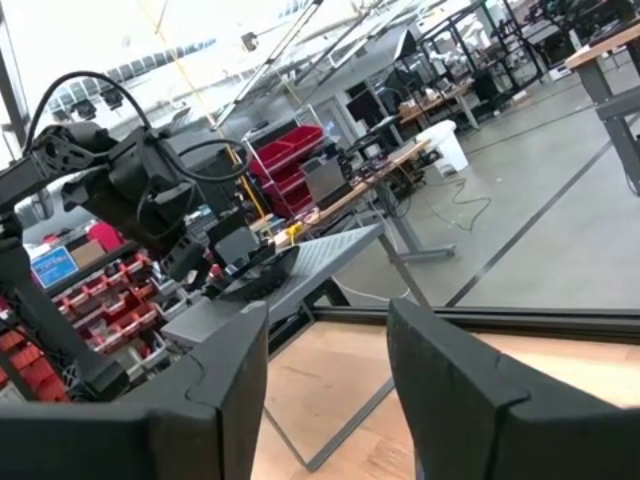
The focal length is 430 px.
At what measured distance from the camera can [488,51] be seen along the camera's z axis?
5.011 m

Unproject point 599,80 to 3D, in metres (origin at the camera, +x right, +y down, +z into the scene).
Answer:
(1.354, -0.777, 2.218)

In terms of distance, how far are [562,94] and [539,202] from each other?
110.35 inches

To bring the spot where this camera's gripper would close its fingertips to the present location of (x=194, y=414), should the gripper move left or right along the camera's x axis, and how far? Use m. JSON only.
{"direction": "left", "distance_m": 0.016}

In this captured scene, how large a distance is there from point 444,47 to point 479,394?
5592mm

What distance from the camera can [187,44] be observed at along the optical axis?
4.144 metres

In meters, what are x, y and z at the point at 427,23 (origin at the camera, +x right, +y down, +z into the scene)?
(1.196, -2.446, 4.982)

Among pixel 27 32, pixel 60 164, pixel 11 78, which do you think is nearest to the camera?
pixel 60 164

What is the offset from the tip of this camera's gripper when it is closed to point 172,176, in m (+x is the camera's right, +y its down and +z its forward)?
(-0.176, -0.094, 0.390)

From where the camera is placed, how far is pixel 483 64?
503.3 cm

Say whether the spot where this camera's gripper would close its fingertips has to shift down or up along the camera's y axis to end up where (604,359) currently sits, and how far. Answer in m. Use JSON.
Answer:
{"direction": "down", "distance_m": 0.077}

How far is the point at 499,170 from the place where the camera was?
14.139 ft

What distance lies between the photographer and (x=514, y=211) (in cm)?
321.5

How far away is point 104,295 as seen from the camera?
2.147 meters

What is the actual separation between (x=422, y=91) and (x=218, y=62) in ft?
7.553

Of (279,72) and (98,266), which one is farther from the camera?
(279,72)

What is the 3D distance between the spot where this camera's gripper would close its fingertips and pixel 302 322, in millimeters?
699

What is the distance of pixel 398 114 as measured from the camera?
4990 mm

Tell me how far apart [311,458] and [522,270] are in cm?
226.3

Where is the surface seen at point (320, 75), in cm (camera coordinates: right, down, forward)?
(-0.5, -184.4, 485.6)

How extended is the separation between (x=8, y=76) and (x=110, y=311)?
4.362 feet

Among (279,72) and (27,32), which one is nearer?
(27,32)

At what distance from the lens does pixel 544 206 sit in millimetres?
3029

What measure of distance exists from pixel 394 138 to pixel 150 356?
3.654m

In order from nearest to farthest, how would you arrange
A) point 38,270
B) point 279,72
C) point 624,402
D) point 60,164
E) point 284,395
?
1. point 624,402
2. point 60,164
3. point 284,395
4. point 38,270
5. point 279,72

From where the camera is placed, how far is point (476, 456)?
0.220 feet

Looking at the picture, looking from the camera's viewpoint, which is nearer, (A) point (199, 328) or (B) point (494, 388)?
(B) point (494, 388)
